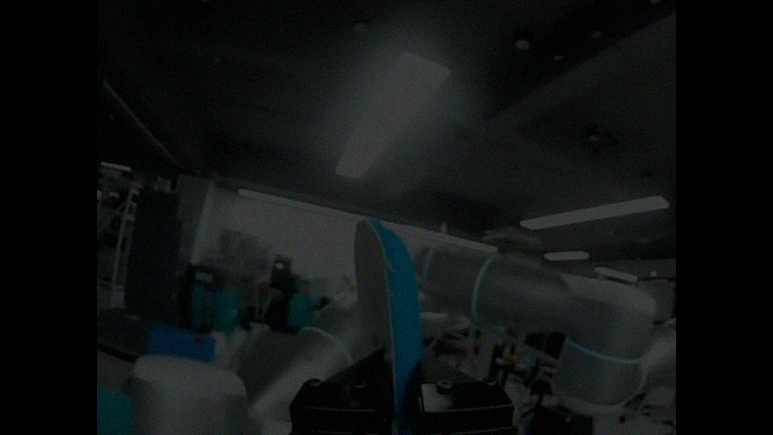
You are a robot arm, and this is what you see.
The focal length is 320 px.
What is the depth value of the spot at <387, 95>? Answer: 1.93m.
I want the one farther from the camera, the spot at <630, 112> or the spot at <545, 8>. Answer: The spot at <630, 112>.
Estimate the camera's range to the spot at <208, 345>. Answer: 1.20m.
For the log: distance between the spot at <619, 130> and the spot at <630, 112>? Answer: 0.33m.
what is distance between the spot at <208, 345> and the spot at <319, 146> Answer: 3.36m.
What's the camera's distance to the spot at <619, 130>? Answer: 2.45m.
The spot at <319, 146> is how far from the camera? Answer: 4.19m.
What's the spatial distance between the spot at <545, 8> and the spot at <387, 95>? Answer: 1.25m.
